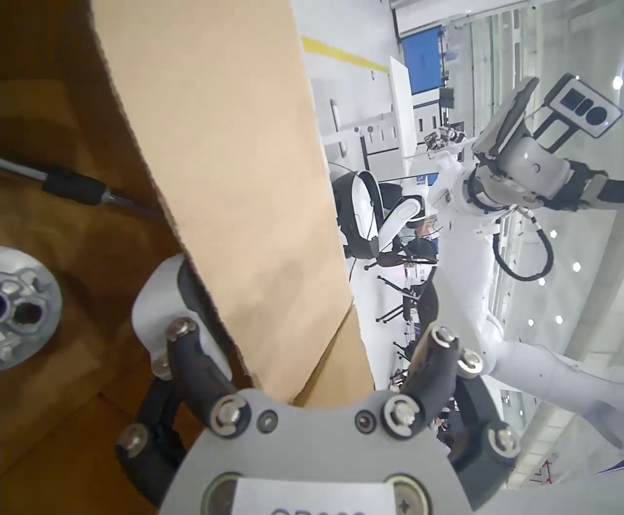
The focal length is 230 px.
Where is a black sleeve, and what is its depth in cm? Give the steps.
Position in the image: (73, 189)
Endpoints: (70, 199), (78, 173)
Size in the image = √((78 − 70)² + (199 − 173)²) = 27 px
Actual size ≈ 1.8 cm
Distance from the camera = focal length × actual size / size in the image = 230 × 1.8 / 27 = 15.3 cm
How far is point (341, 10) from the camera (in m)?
2.353
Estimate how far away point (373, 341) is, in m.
2.981
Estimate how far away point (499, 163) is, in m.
0.208
